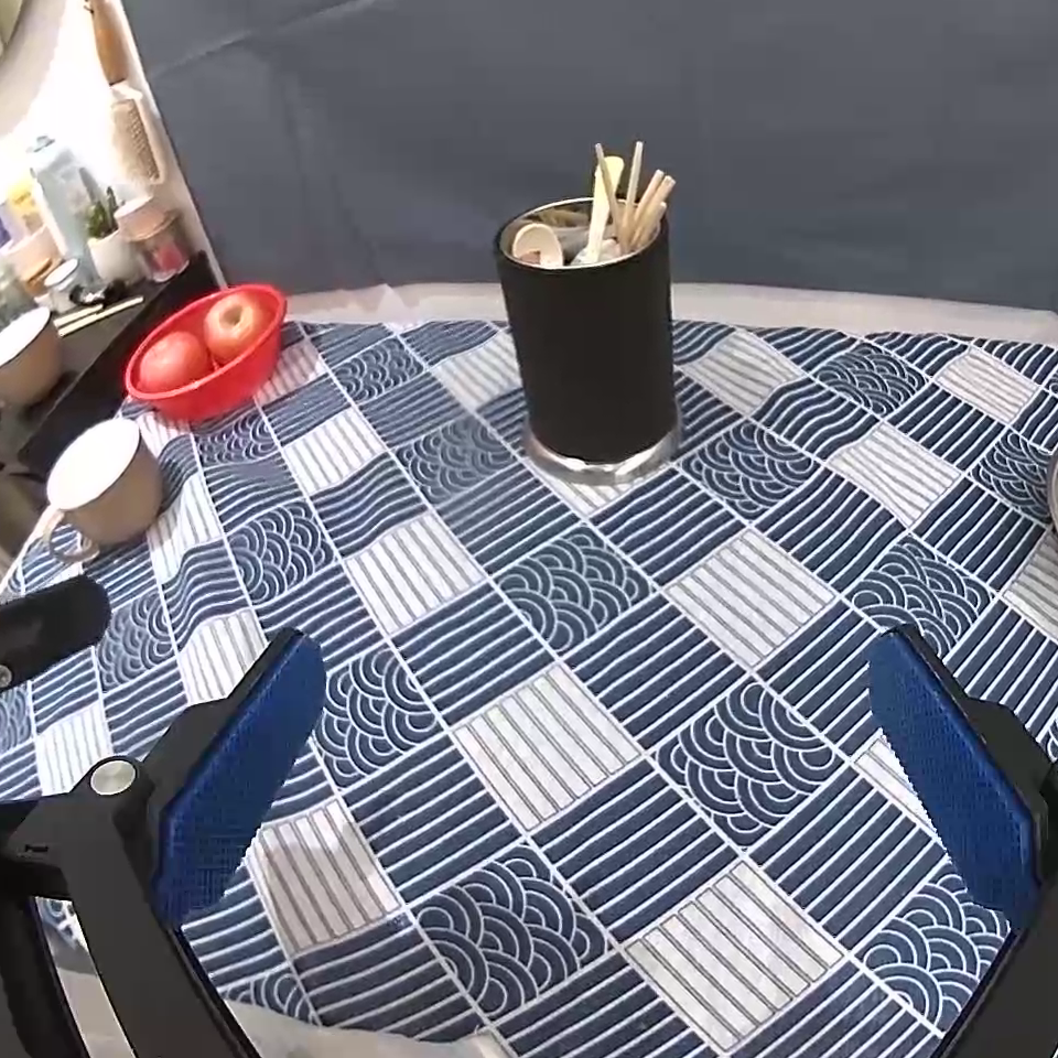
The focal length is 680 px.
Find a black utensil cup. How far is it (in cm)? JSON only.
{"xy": [592, 330], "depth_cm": 38.4}
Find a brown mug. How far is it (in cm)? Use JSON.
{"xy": [103, 484], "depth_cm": 42.1}
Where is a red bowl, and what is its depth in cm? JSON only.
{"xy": [231, 385], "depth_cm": 54.2}
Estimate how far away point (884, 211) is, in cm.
50.9
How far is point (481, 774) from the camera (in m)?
0.318
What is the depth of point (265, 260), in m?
0.697
